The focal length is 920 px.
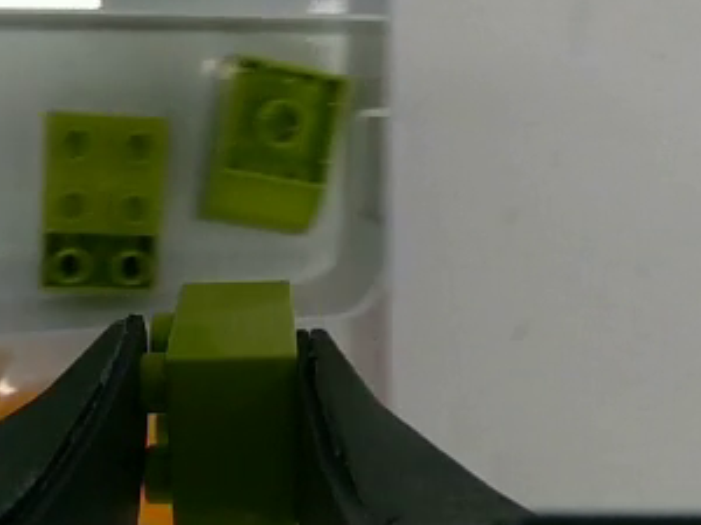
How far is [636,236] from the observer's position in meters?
0.324

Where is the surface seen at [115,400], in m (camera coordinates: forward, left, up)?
(0.109, 0.028, -0.017)

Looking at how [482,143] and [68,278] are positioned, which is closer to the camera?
[68,278]

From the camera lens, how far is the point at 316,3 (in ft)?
0.874

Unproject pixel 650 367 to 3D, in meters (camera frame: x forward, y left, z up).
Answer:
(0.337, -0.106, -0.037)

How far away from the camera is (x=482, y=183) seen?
0.985ft

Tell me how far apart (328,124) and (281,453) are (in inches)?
5.46

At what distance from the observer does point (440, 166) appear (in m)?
0.294

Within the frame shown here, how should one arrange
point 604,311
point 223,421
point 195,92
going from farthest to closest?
1. point 604,311
2. point 195,92
3. point 223,421

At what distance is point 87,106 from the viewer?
25.0cm

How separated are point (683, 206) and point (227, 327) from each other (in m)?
0.235

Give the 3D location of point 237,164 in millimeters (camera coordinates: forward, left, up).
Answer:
(248, 31, 27)

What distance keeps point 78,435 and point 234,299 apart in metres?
0.057

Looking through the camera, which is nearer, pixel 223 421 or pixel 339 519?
pixel 339 519

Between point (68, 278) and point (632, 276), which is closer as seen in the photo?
point (68, 278)

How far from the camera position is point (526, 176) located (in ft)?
1.001

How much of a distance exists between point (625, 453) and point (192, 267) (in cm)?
17.5

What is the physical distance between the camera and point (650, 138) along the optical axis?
1.044 feet

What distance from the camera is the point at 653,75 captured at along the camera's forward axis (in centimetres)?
31.4

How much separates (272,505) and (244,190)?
13.0 cm

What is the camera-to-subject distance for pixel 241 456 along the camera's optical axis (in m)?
0.130

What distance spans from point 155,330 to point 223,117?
0.113 m

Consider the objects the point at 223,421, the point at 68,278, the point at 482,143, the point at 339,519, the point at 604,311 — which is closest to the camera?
the point at 339,519
